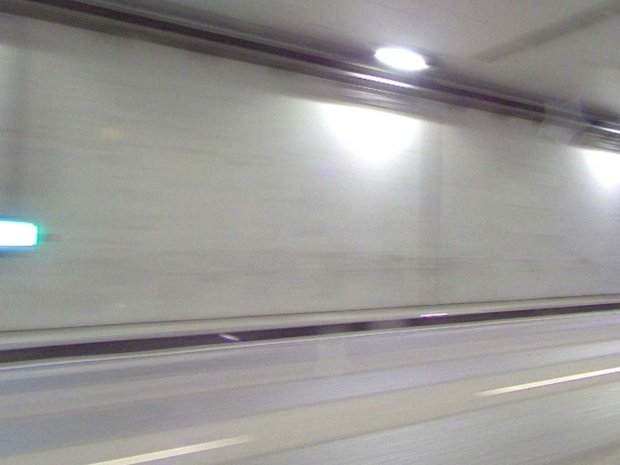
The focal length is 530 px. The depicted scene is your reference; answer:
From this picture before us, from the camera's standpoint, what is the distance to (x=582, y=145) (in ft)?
48.6

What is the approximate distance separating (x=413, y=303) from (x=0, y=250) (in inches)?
279

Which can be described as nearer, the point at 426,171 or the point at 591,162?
the point at 426,171

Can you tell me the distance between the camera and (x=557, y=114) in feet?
44.7

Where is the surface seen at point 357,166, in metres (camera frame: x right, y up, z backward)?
(0.96, 1.27, -10.67)

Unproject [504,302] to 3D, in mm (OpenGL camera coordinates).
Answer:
(4073, -1414, -11197)

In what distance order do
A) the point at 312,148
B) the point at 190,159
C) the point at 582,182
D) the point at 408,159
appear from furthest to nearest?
the point at 582,182 > the point at 408,159 > the point at 312,148 > the point at 190,159

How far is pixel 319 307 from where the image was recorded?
9503mm

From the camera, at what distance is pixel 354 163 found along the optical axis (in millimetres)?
10588

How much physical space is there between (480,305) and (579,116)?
7302 millimetres

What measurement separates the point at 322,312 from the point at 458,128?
5.77m

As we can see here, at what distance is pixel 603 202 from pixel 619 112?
2.52 m

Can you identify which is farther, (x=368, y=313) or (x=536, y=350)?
(x=368, y=313)

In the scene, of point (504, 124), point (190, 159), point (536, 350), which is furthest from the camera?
point (504, 124)

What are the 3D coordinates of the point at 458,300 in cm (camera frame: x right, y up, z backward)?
(307, -136, -1104)

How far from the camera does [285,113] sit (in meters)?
9.76

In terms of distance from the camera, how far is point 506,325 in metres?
9.17

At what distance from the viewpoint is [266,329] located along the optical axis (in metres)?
8.07

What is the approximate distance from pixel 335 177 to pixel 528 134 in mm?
6105

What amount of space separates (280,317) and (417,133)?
539 centimetres

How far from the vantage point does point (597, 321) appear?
9783 mm

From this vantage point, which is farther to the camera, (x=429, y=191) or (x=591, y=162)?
(x=591, y=162)

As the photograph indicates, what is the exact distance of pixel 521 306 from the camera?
1133 centimetres
